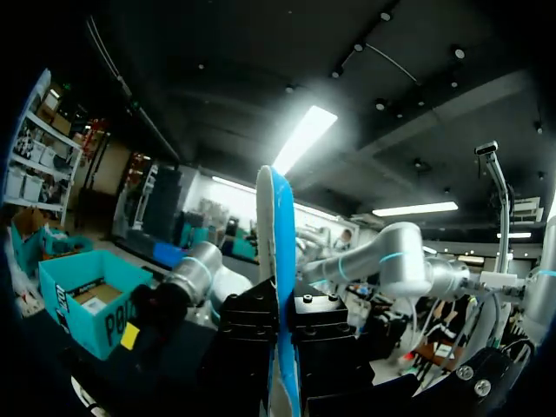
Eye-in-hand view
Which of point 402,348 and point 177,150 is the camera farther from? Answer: point 177,150
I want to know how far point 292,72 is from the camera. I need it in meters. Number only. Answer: 1.64
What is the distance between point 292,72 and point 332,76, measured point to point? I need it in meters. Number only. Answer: 0.46
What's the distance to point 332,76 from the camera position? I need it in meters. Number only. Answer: 1.54
